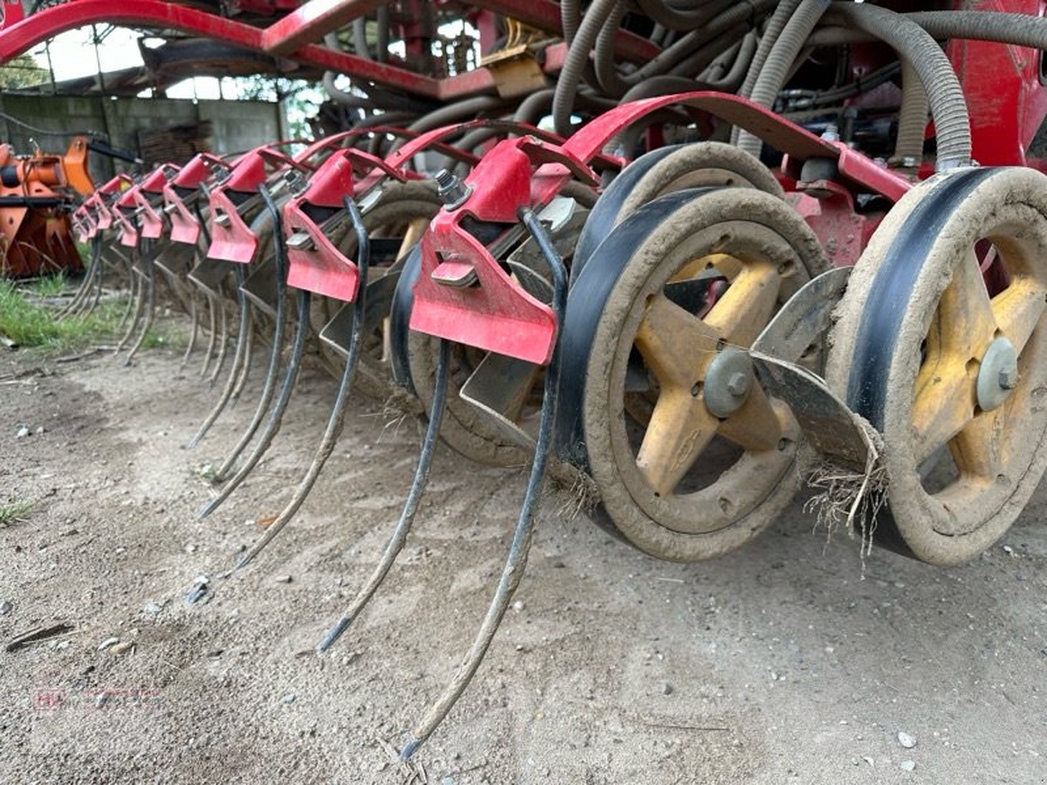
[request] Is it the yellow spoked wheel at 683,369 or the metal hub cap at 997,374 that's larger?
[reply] The yellow spoked wheel
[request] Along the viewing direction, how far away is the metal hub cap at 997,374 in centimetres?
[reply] 108.8 cm
